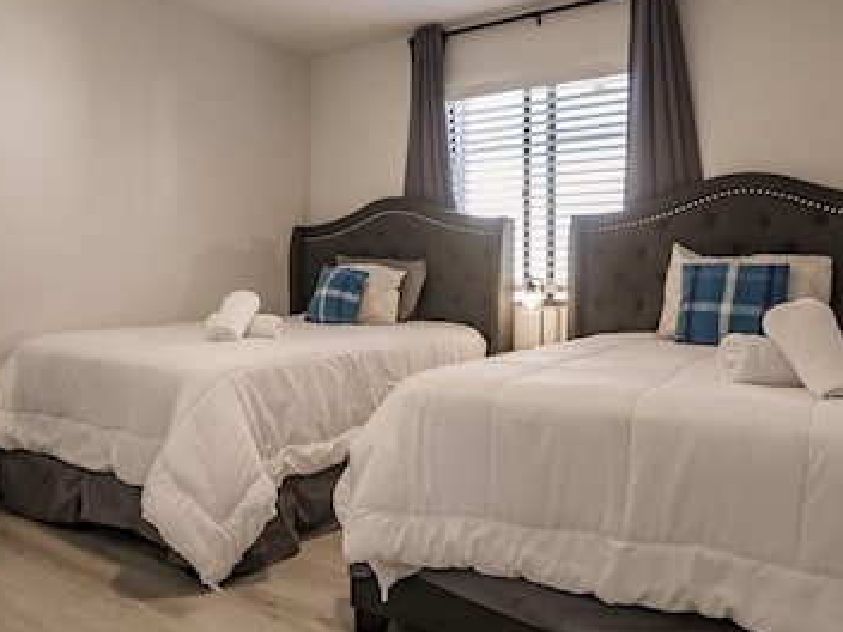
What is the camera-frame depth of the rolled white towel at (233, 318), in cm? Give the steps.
Edges: (247, 289), (218, 341)
Real size across the line of sight ≈ 25.7 cm
Size in pixels = √((247 − 218)² + (341 − 289)²) = 60 px
Focal length ≈ 730 px
Depth = focal length × real size ÷ size in pixels = 730 × 25.7 ÷ 60 = 312.7 cm
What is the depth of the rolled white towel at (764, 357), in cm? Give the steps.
Edges: (718, 363), (793, 370)
Real size across the line of sight ≈ 19.1 cm
Size in pixels = √((793 − 718)² + (370 − 363)²) = 75 px
Depth = focal length × real size ÷ size in pixels = 730 × 19.1 ÷ 75 = 185.9 cm
